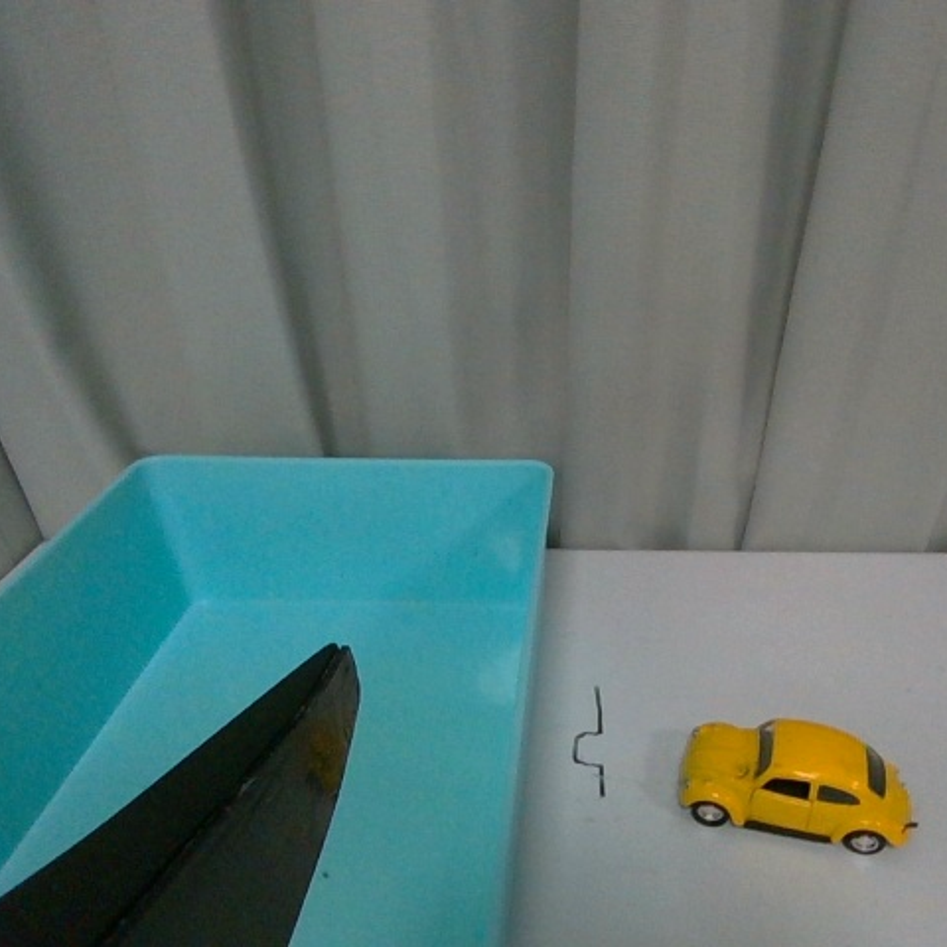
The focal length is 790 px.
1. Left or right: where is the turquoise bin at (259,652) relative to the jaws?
left
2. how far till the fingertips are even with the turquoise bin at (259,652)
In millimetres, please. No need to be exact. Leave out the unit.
271
